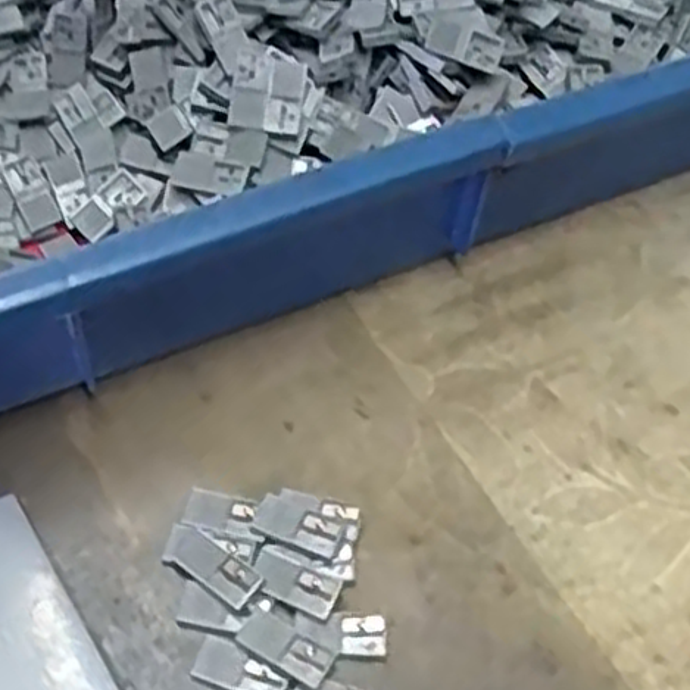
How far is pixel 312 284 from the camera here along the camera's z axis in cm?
38.8

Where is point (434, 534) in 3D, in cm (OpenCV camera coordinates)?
(3.0, 6.3, 35.3)

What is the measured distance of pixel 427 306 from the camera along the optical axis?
406 mm

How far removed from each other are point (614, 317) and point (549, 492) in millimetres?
85

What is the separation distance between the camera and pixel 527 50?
41.5 centimetres

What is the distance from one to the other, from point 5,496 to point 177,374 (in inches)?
3.01

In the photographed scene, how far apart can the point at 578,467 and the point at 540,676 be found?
0.077 metres

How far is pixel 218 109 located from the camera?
39.0cm

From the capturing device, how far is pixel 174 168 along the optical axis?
0.393 metres

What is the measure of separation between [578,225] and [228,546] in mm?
202

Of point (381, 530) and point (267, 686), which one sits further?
point (381, 530)

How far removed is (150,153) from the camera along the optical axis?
404mm

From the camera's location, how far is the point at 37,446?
1.180 ft

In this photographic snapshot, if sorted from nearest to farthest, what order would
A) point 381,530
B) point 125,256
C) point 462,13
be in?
1. point 125,256
2. point 381,530
3. point 462,13

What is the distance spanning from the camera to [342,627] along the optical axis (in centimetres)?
32.7

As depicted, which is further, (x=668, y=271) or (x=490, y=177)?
(x=668, y=271)

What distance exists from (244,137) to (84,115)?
0.072m

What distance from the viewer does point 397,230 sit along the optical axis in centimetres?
37.8

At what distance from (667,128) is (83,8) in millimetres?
234

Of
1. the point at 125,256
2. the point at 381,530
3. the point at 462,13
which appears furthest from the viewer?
the point at 462,13

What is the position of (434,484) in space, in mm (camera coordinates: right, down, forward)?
(31, 48, 363)

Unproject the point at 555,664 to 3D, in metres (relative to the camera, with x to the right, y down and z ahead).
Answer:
(0.065, 0.098, 0.329)

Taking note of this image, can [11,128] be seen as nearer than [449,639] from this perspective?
No
